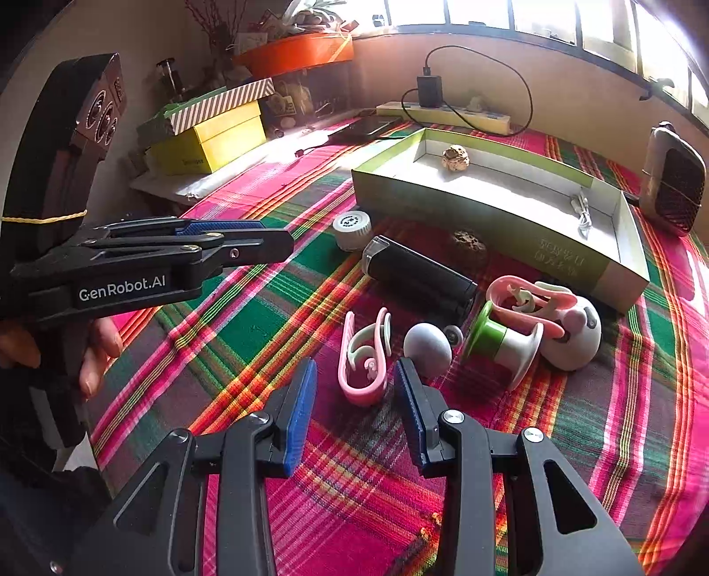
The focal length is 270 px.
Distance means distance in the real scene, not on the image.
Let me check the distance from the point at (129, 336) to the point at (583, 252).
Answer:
About 13.6 inches.
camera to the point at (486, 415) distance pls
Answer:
About 4.2 inches.
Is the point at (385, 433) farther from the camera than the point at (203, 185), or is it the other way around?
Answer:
The point at (203, 185).
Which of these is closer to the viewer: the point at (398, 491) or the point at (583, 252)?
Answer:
The point at (398, 491).
